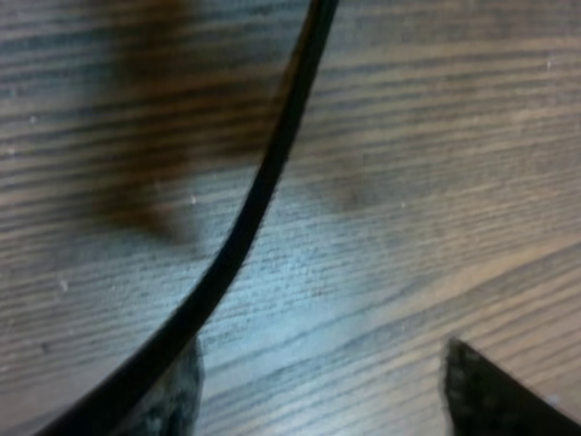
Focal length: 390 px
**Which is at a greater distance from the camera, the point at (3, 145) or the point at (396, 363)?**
The point at (396, 363).

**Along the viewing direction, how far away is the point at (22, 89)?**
9 cm.

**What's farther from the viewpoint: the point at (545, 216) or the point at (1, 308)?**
The point at (545, 216).

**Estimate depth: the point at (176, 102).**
10 cm.

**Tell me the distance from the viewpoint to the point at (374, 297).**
13 cm.

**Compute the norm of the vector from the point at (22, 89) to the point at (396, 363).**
14 cm.

